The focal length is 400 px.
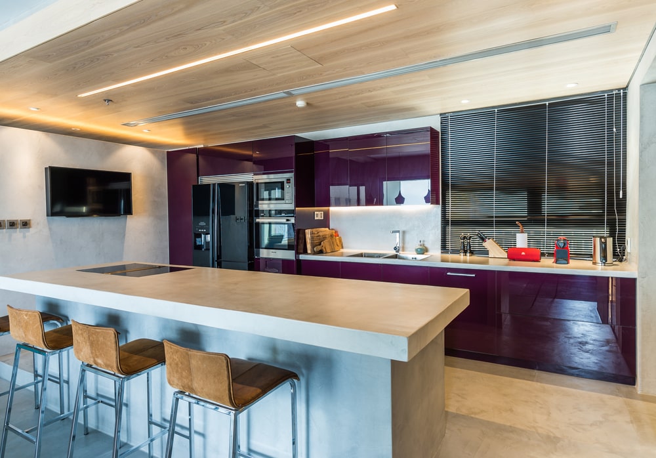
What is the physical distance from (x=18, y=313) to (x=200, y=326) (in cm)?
111

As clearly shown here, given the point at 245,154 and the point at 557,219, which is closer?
the point at 557,219

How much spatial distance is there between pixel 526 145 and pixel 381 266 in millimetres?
1819

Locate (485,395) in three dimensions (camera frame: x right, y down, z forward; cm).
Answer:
(118, 125, 302)

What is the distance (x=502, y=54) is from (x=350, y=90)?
1181mm

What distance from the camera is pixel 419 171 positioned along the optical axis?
4.17 meters

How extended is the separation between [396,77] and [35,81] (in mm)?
2695

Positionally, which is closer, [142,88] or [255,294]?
[255,294]

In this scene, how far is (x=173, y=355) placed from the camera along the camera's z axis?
172 cm

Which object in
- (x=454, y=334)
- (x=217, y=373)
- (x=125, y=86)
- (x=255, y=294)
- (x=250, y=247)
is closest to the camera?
(x=217, y=373)

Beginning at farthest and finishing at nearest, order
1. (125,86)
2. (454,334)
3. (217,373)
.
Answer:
(454,334), (125,86), (217,373)

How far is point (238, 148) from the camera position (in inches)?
207

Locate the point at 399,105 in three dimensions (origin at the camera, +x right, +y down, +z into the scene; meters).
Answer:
(0.67, -1.17, 3.80)

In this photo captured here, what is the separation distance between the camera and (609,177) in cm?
353

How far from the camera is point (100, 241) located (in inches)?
201

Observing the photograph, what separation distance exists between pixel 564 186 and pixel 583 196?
178 mm

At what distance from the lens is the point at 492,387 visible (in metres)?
3.16

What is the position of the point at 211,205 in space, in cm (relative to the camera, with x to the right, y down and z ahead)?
(-155, -31, 534)

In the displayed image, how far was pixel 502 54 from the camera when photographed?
2.53m

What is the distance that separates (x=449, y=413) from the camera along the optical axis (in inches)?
109

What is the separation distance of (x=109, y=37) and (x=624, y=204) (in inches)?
160

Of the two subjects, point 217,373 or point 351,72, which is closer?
point 217,373

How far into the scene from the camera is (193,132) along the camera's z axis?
16.2ft
